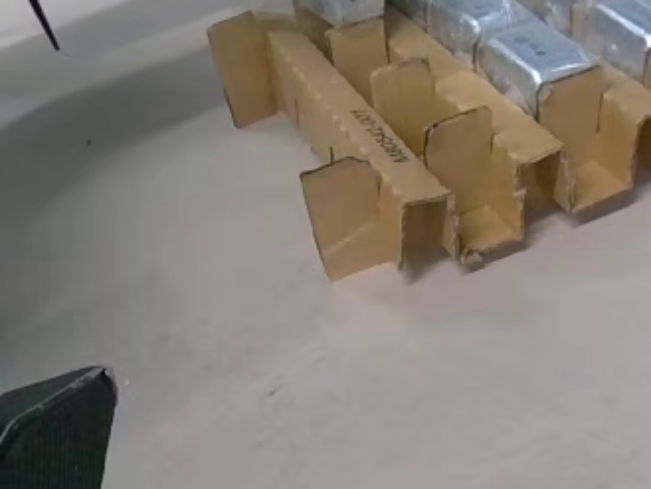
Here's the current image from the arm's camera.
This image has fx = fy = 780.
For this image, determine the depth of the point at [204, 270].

about 31.0 cm

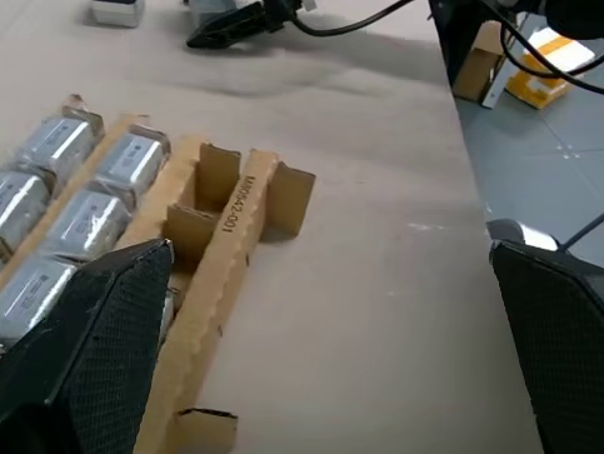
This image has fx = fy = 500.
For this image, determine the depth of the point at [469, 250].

about 31.1 cm

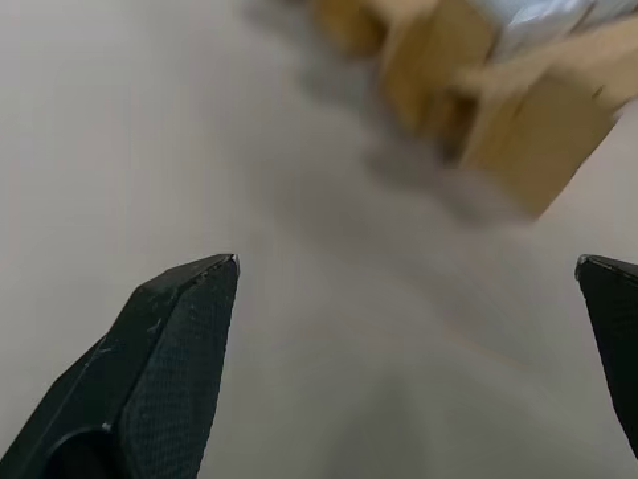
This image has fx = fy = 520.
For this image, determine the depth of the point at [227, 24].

about 20.3 cm

